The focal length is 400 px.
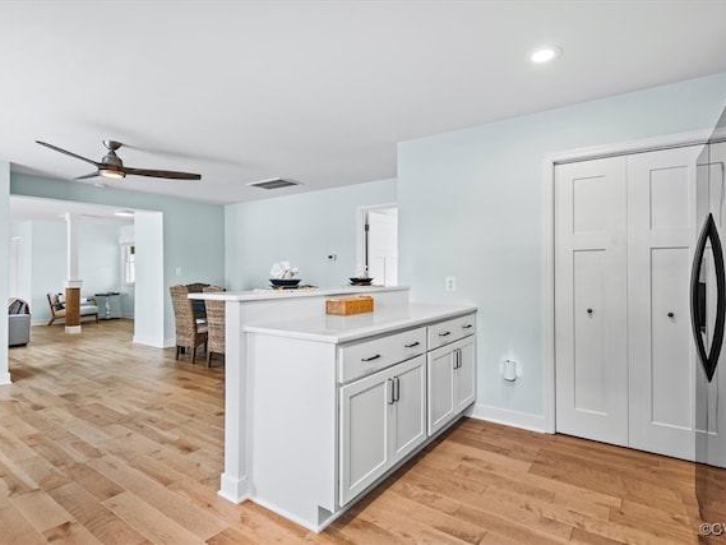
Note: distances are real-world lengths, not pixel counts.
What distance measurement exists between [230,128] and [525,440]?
11.0 ft

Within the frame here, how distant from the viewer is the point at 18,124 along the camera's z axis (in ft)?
10.6

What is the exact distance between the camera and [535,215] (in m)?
2.92

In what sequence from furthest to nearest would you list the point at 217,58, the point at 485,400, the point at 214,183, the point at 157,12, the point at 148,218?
1. the point at 148,218
2. the point at 214,183
3. the point at 485,400
4. the point at 217,58
5. the point at 157,12

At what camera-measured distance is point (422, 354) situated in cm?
238

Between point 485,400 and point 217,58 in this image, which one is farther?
point 485,400

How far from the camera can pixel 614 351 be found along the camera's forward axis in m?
2.69

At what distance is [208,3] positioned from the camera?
5.78ft

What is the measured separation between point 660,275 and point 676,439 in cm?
104

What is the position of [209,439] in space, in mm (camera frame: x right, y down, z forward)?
(-1086, 1189, 2853)

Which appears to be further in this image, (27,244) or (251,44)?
(27,244)

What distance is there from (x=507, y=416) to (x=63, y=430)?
11.0 feet

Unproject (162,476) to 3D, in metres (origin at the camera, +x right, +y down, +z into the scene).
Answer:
(-1.16, 1.18, 2.33)

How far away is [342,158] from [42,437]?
348 cm

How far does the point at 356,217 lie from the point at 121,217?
6.05 m

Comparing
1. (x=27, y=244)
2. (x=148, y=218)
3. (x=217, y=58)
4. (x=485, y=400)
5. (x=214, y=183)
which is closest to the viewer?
(x=217, y=58)

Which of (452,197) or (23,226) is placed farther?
(23,226)

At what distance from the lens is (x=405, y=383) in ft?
7.17

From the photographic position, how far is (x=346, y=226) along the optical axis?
19.0 feet

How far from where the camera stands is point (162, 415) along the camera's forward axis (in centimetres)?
334

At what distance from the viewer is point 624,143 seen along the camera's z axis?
2.61m

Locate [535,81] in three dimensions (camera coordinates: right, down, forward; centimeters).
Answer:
(108, -120, 247)

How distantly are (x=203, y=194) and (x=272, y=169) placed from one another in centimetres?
204
